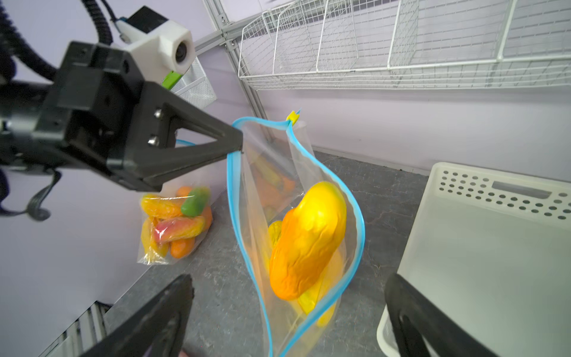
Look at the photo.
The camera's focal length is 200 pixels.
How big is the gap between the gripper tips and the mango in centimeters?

7.6 cm

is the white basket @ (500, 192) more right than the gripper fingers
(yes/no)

Yes

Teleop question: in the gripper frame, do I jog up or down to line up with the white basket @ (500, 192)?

Down

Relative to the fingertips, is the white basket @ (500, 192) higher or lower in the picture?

Higher

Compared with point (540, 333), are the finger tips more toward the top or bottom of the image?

Top

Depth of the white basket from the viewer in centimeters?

33.8 cm

